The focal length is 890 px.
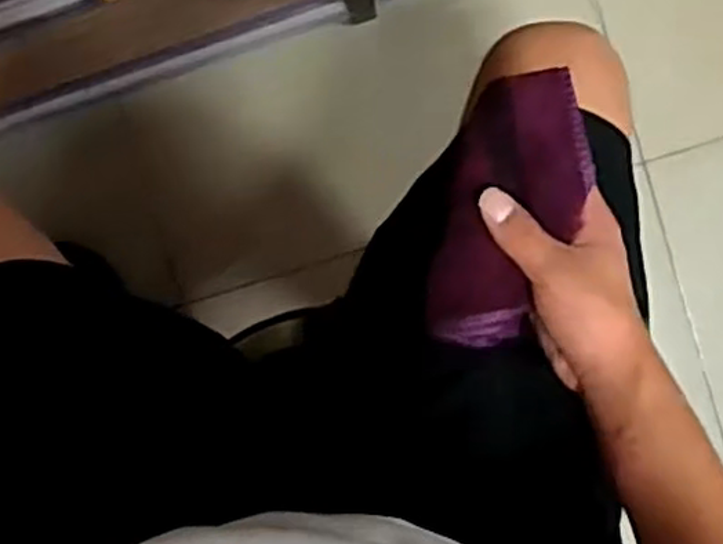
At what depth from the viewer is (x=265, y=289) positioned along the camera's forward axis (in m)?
1.16

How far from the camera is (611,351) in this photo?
49.7cm

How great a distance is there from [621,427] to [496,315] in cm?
9.7

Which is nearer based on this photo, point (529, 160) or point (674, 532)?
point (674, 532)

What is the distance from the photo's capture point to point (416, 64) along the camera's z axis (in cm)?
110.7

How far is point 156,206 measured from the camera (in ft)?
3.72

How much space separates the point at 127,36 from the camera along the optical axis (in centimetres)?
103.7

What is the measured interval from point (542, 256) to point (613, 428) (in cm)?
10.5

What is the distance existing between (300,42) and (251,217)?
22.8 centimetres

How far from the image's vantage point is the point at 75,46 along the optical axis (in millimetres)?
1027

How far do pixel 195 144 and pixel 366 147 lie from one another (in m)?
0.21

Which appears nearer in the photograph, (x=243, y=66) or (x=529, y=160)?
(x=529, y=160)

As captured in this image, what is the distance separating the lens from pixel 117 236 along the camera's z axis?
1.14m

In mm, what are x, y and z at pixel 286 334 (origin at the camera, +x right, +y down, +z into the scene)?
(-57, 48, 675)

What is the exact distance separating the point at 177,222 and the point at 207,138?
4.63 inches

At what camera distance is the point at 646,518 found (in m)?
0.48

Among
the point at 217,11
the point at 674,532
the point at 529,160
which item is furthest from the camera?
the point at 217,11

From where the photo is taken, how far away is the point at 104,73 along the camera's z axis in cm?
105.5

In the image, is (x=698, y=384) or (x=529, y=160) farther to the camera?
(x=698, y=384)

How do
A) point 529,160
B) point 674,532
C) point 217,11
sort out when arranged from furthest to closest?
point 217,11
point 529,160
point 674,532

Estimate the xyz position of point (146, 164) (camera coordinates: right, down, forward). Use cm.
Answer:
(-27.1, -13.5, 112.1)

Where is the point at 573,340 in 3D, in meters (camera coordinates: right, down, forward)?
(0.120, 0.039, 0.506)

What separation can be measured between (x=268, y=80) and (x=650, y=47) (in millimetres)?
476
